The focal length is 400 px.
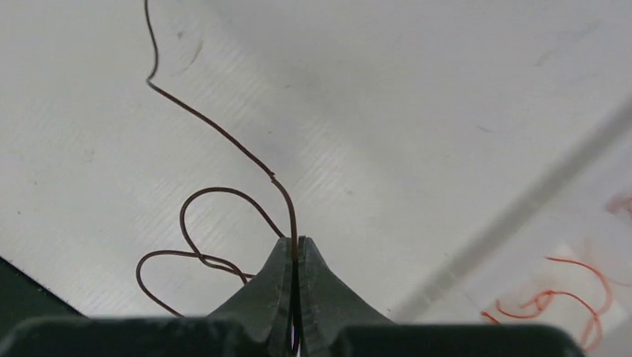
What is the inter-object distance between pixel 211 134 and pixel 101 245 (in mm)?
133

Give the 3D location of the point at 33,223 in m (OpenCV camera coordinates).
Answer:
(-0.231, 0.036, 0.309)

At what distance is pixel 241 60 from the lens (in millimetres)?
301

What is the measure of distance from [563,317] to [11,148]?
497mm

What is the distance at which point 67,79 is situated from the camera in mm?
290

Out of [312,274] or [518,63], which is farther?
[518,63]

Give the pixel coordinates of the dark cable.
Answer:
(217, 127)

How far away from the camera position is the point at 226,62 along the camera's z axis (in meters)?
0.300

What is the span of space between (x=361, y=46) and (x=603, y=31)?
193mm

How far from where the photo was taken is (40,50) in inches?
11.12

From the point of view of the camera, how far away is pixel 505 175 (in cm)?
34.5

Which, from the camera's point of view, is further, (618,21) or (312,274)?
(618,21)

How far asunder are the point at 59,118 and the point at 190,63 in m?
0.109

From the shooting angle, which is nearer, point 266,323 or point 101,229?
point 266,323

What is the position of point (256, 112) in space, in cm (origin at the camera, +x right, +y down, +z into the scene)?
(-4.8, -5.2, 31.1)

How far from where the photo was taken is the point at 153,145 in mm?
308

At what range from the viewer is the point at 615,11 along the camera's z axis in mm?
323

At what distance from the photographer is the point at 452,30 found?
1.028ft
